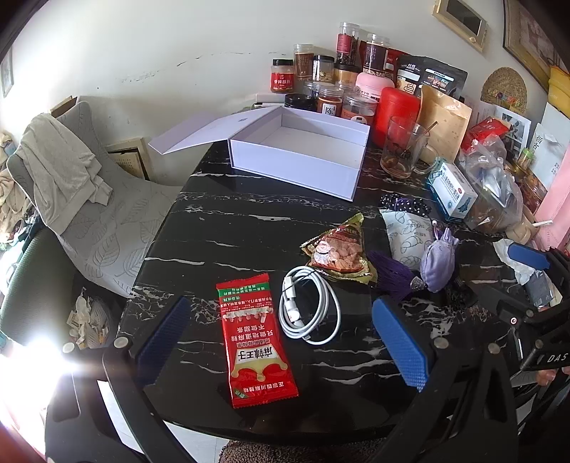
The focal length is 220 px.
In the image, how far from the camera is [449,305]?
218mm

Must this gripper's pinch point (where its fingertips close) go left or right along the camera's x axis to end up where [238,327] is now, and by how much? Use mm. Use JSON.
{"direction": "left", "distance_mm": 42}

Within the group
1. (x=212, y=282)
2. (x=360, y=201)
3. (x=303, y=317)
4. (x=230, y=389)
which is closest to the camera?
(x=230, y=389)

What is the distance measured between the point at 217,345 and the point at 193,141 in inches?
16.40

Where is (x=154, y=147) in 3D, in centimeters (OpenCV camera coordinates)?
(-31.5, -20.4, 45.0)

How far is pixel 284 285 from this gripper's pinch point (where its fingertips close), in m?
0.103

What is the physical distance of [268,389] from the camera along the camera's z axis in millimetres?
162

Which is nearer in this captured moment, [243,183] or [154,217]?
[243,183]

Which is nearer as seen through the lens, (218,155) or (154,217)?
(218,155)

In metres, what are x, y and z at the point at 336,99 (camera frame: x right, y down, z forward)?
(0.130, -0.314, 0.450)

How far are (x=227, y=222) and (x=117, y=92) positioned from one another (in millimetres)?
844

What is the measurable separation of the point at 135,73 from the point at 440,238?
1003 millimetres

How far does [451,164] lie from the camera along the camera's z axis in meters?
0.330

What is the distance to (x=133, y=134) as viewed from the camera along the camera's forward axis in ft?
2.360

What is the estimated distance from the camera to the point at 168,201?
0.754m

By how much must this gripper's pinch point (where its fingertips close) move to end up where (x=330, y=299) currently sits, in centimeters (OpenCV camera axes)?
(4.6, 3.1, 6.6)

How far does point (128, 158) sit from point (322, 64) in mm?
867

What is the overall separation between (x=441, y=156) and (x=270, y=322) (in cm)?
51.9

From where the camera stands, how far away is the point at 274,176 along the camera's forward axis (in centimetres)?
37.5

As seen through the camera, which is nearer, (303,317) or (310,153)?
(303,317)

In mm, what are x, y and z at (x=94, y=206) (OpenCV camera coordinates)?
(-708, -87, 600)

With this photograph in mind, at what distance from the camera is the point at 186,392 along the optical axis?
0.510 feet

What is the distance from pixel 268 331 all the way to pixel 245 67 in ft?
2.335

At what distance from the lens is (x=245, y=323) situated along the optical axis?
7.90 inches

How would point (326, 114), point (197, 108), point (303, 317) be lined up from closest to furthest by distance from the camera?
point (303, 317), point (326, 114), point (197, 108)

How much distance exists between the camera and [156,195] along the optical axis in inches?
30.50

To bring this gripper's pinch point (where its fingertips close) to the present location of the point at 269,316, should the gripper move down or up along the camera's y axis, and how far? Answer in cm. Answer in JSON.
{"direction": "down", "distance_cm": 5.2}
